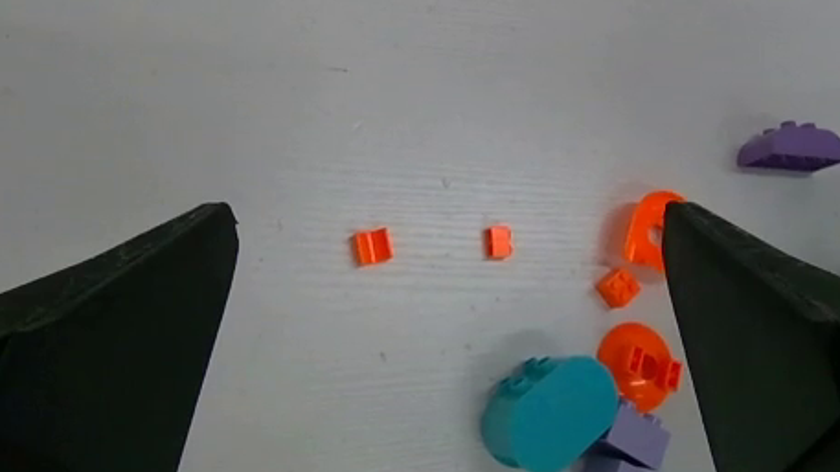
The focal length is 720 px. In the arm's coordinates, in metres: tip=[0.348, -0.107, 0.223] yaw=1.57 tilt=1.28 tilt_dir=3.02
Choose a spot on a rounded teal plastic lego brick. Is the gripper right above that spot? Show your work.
Rounded teal plastic lego brick: at (550, 410)
Where the gripper would land: (303, 329)
Gap right in the image ≈ 0.110 m
Gap up in the image ≈ -0.037 m
Image right, in the arm's axes = (cos(yaw), sin(yaw)) = (cos(1.57), sin(1.57)) = (0.001, 1.000)
Image up, in the arm's axes = (-sin(yaw), cos(yaw)) = (-1.000, 0.001)
Move = gap right × image right + gap up × image up = 0.110 × (0.001, 1.000) + (-0.037) × (-1.000, 0.001) = (0.037, 0.110) m
Goal = tip + move = (0.348, -0.107) + (0.037, 0.110) = (0.385, 0.003) m
Length of the move = √(0.037² + 0.110²) = 0.116 m
Lined up (within 0.02 m)? 0.116 ≥ 0.02, so no
